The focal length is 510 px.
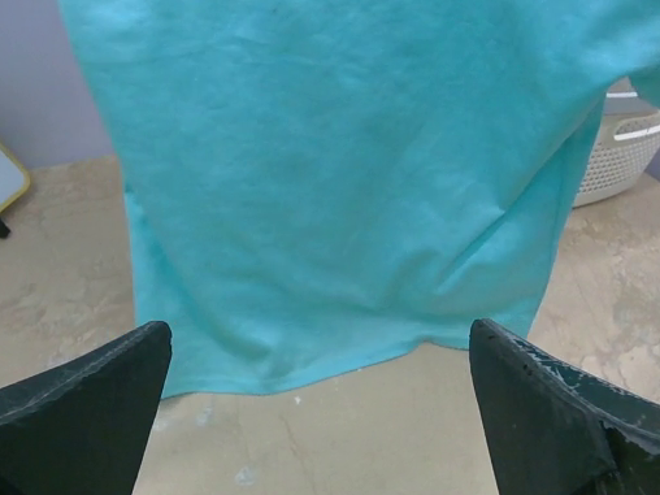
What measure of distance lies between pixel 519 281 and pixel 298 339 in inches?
8.35

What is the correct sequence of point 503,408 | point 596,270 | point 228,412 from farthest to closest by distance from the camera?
point 596,270 > point 228,412 > point 503,408

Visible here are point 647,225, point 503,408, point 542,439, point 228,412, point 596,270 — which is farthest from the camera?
point 647,225

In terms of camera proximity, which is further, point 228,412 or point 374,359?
point 374,359

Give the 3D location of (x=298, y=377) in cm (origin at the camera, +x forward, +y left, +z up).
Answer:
(49.8, 3.1, -12.8)

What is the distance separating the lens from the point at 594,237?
2.265 ft

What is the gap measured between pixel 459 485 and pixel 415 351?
0.460 feet

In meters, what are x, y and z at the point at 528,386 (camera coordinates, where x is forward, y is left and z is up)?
(0.101, -0.040, -0.028)

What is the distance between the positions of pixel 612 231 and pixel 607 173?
84 millimetres

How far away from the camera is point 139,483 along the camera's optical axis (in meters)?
0.424

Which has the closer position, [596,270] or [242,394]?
[242,394]

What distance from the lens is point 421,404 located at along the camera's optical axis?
49.3cm

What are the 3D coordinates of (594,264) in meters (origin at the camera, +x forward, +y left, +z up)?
(0.651, -0.349, -0.022)

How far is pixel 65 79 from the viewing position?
2.183ft

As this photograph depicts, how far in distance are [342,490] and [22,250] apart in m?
0.457

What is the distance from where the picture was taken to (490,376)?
0.414 feet

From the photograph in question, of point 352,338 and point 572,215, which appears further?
point 572,215

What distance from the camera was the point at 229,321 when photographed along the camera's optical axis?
1.481 feet

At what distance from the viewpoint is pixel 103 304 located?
553mm

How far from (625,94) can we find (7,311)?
0.728m

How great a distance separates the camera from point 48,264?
1.926 ft

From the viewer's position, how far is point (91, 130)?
72.0 centimetres

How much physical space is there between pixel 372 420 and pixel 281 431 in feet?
0.282
